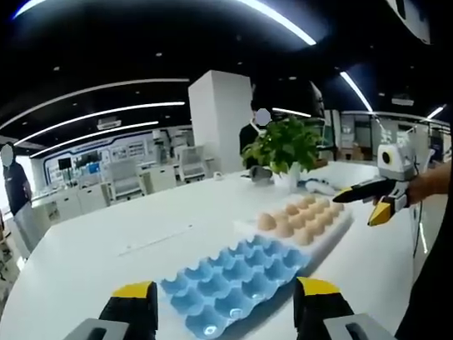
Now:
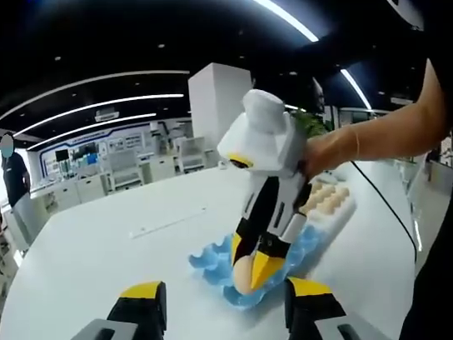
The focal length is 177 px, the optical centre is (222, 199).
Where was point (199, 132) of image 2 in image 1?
[200, 140]
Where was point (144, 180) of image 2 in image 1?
[146, 189]
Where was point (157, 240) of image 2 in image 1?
[142, 258]
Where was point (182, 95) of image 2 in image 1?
[183, 103]
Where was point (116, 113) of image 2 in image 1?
[118, 122]
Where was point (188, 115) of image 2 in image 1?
[190, 123]
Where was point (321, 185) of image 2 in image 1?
[314, 198]
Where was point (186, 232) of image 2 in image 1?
[170, 251]
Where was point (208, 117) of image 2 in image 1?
[209, 125]
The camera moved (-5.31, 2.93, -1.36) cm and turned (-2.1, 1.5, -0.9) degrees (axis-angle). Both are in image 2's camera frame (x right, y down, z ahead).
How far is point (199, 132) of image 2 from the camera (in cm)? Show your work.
Same point in image 1: (200, 140)
Lens distortion: too large to triangulate
Estimated depth ≈ 370.2 cm
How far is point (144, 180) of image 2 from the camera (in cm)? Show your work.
Same point in image 1: (146, 189)
Lens distortion: too large to triangulate
Estimated depth ≈ 257.5 cm
